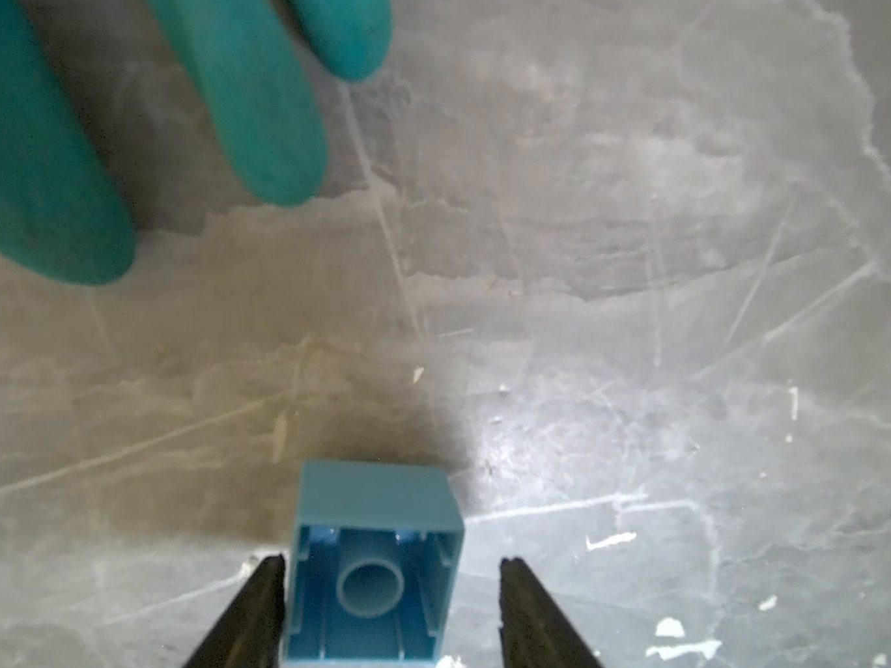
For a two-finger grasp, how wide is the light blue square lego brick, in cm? 3.1 cm
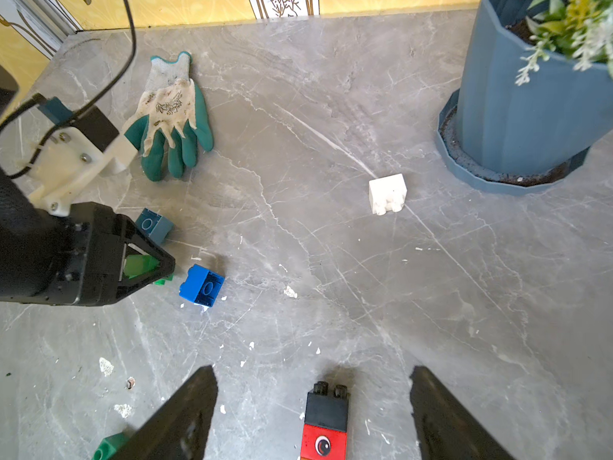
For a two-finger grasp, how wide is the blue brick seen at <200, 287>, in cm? 3.8 cm
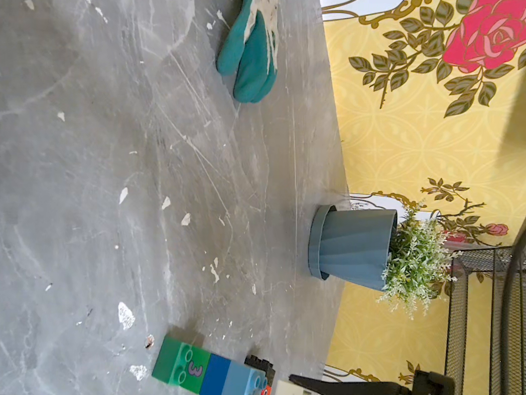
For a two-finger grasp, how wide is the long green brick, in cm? 4.0 cm
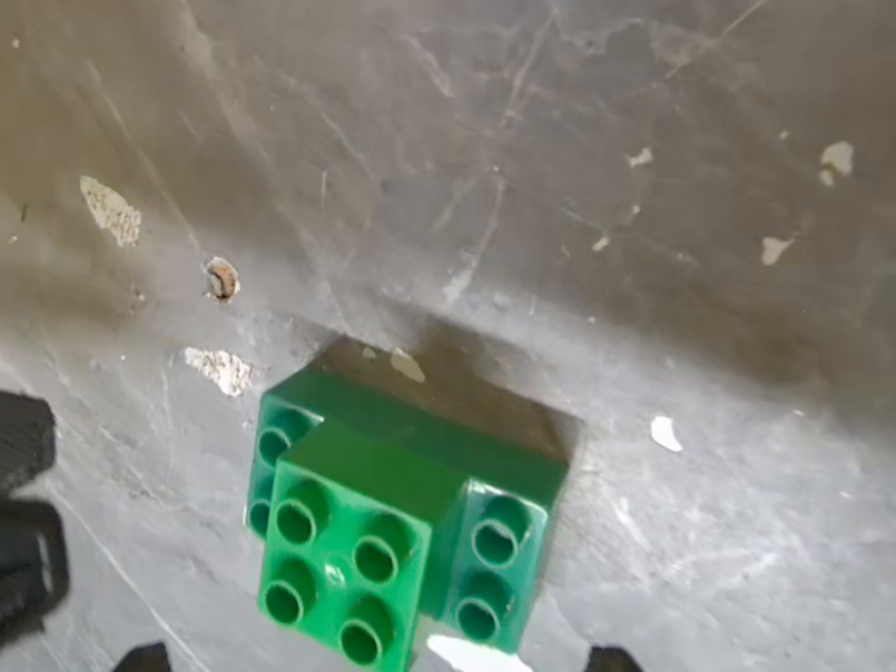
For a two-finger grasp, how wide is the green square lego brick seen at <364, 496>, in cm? 3.0 cm
